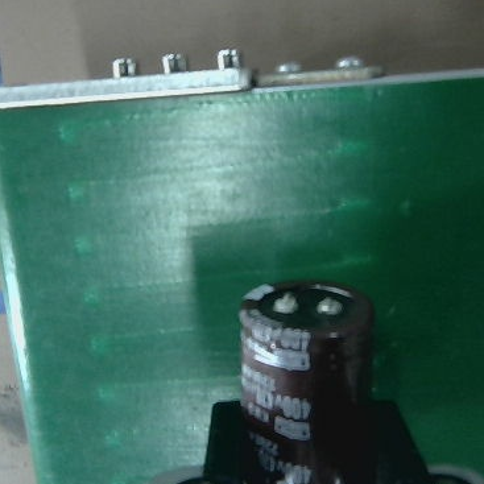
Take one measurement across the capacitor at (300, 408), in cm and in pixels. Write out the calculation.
Real size ≈ 2.7 cm
Opposite edges: (243, 408), (364, 408)
Apparent size = 364 - 243 = 121 px
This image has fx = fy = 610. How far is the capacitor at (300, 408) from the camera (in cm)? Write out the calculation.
Depth = focal length * real size / apparent size = 610 * 2.7 / 121 = 13.6 cm
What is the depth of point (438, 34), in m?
0.212
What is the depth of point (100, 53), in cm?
22.8
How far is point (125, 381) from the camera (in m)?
0.181
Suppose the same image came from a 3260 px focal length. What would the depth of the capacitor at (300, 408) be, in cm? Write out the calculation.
Depth = focal length * real size / apparent size = 3260 * 2.7 / 121 = 72.7 cm
